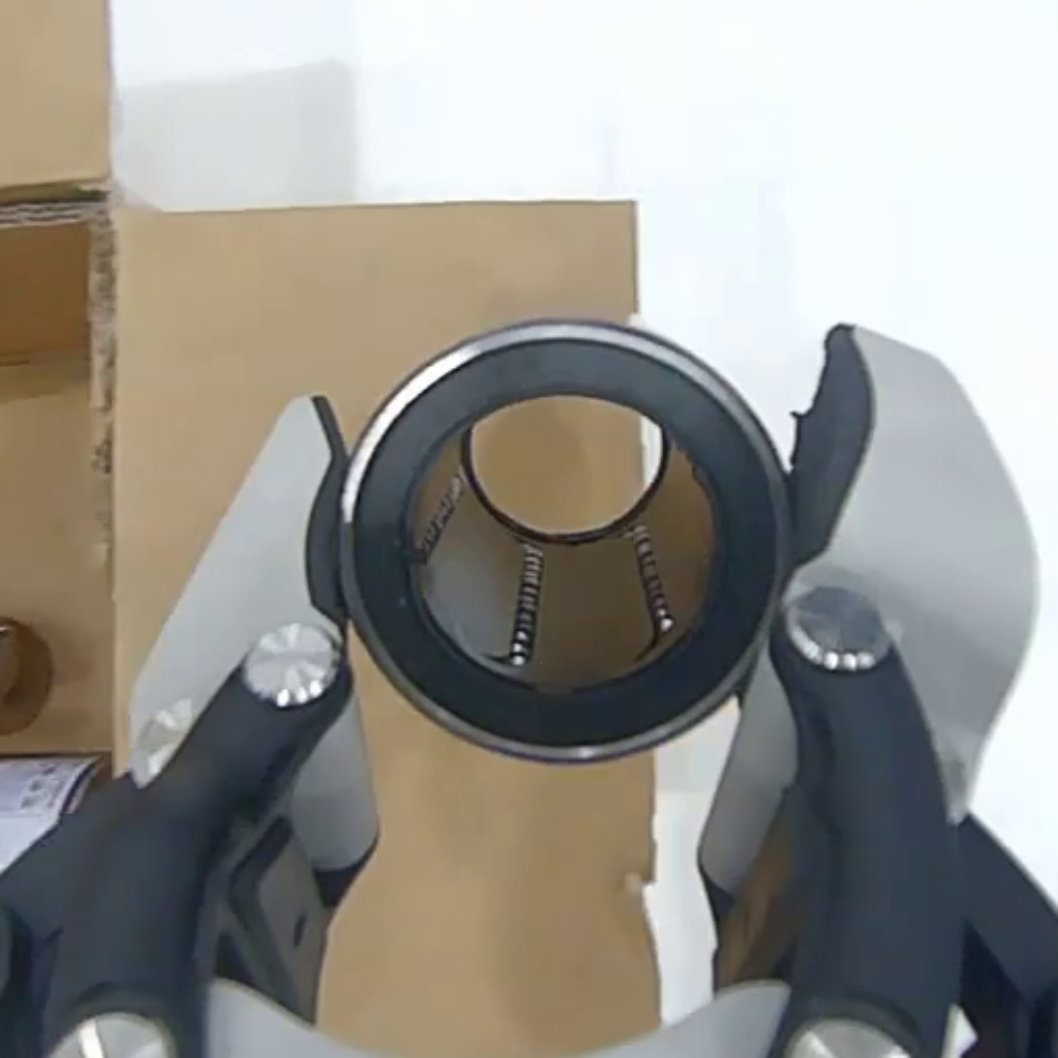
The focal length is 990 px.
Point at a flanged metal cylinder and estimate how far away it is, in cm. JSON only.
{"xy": [535, 628], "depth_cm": 12.2}
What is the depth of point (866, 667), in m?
0.085
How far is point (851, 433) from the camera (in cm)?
10.4
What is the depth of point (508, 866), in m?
0.215
